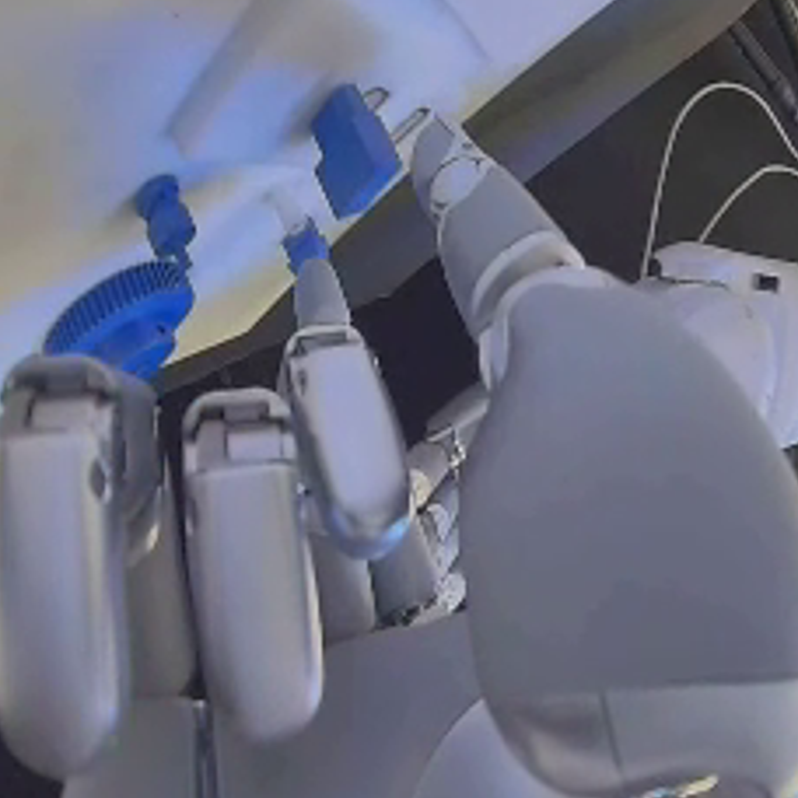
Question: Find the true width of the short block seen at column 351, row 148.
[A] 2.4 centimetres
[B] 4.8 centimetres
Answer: A

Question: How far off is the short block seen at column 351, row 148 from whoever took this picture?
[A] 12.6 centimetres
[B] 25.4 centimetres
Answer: A

